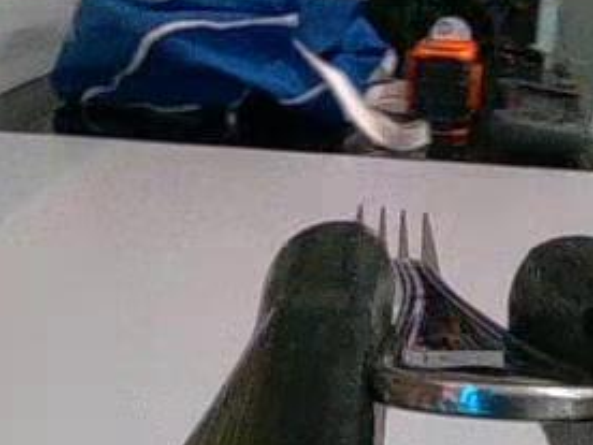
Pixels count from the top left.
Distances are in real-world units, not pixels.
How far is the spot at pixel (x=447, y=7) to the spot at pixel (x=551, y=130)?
0.33 metres or so.
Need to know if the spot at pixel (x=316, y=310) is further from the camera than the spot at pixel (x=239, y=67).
no
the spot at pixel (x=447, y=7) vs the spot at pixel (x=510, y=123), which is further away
The spot at pixel (x=447, y=7) lies farther out.
